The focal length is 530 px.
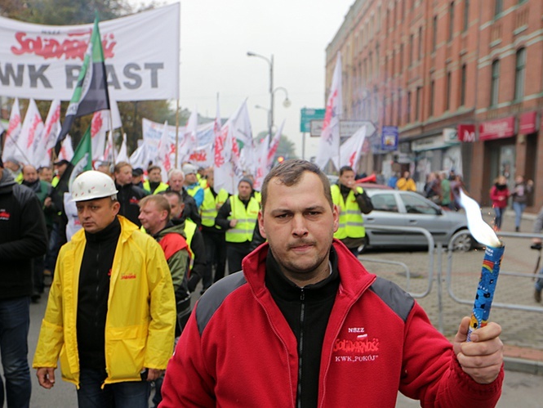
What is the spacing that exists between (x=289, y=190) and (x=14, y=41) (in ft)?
22.4

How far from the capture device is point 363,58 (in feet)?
186

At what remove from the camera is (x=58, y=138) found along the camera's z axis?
6.28 metres

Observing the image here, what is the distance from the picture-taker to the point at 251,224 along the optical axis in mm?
7837

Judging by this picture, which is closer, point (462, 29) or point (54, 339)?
point (54, 339)

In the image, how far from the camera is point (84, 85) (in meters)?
6.54

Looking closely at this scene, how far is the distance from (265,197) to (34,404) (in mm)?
3702

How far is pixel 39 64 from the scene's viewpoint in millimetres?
7340

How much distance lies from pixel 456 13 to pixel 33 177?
27.9 m

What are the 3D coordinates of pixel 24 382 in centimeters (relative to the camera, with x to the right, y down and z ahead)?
(-174, 126, 374)

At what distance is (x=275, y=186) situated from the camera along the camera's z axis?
6.11 ft

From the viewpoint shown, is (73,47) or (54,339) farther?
(73,47)

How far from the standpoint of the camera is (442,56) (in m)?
32.5

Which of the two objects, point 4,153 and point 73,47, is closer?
point 73,47

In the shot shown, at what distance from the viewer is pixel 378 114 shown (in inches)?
2005

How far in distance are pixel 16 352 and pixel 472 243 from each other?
6.69 metres

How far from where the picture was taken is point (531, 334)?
6.40m

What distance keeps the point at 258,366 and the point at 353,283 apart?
424mm

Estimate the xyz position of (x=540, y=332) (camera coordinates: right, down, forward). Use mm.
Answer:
(3342, 1595, 6507)

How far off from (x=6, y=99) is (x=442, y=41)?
109 feet

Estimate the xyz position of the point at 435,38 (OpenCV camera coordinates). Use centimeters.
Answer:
(1061, -1071, 3389)

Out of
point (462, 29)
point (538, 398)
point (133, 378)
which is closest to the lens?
point (133, 378)

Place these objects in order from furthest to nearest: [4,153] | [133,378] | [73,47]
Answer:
1. [4,153]
2. [73,47]
3. [133,378]
